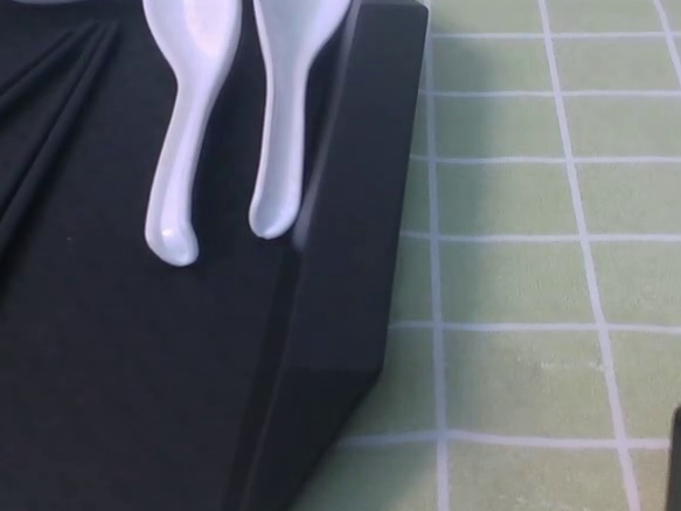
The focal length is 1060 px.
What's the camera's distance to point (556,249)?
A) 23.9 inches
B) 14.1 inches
B)

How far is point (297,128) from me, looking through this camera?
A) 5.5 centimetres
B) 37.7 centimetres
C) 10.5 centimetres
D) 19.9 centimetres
B)

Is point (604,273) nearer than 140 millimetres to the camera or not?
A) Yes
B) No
B)

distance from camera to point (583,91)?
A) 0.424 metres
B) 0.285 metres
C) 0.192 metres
A)

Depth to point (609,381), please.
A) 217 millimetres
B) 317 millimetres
B)

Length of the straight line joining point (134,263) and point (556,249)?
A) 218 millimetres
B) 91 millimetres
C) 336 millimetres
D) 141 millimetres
D)

